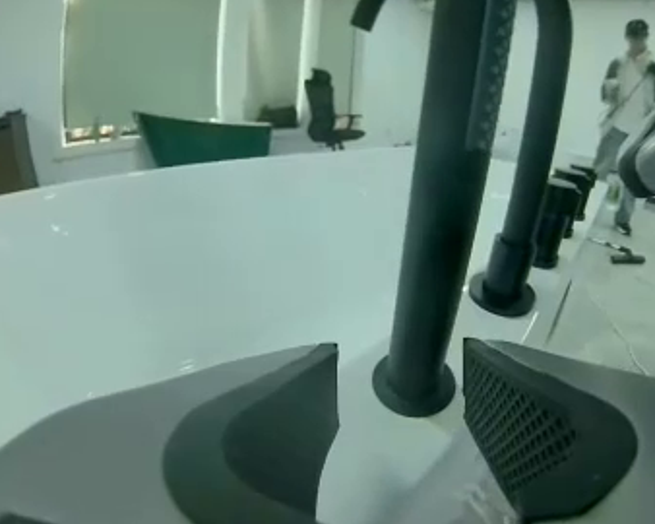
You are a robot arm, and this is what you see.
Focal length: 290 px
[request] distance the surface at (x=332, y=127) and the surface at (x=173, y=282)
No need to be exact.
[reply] 10 ft
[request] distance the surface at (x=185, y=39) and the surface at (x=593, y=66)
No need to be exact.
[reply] 16 ft
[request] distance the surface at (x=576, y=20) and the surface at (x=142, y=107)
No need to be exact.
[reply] 17 ft
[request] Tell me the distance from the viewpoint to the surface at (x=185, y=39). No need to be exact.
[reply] 8 ft
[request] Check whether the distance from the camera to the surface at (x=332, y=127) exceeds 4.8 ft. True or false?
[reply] true
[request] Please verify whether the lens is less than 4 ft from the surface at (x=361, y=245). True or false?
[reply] true
